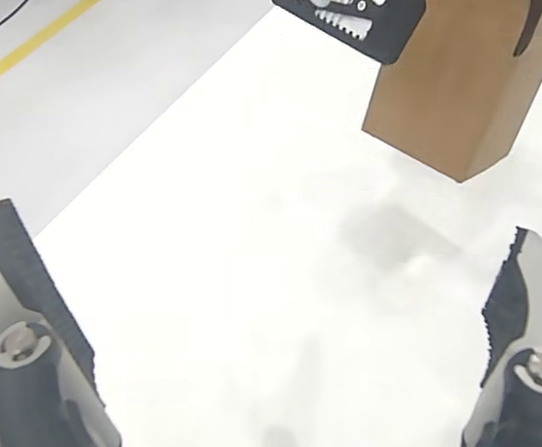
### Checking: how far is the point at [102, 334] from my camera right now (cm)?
About 39.1 cm.

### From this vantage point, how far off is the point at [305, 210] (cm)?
About 43.1 cm.

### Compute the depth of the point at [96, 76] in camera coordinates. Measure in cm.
About 166.5 cm.

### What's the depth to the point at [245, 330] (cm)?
About 37.6 cm.

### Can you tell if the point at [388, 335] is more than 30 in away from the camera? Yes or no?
No.

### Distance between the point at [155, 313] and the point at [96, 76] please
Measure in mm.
About 1503 mm.

